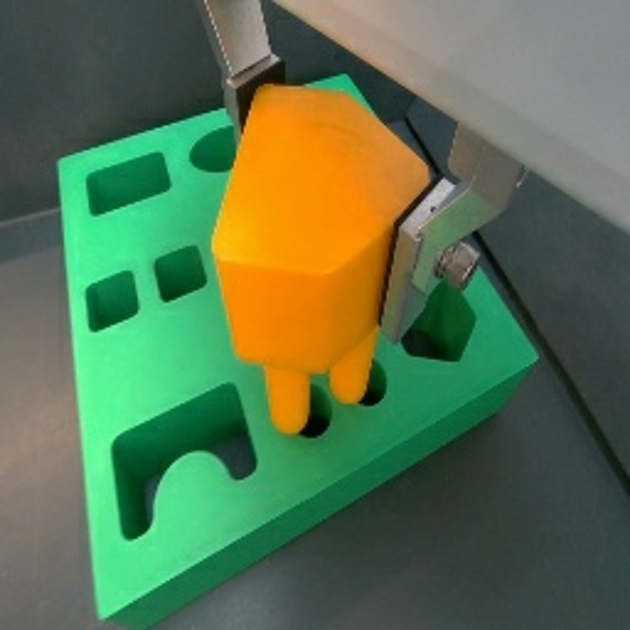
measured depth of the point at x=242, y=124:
0.150m
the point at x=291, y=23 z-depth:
0.309m
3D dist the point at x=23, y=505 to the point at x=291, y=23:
0.311m
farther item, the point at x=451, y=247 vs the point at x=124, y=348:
the point at x=124, y=348
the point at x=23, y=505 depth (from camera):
0.212m
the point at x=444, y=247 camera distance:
0.108m
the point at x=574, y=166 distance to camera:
0.063m
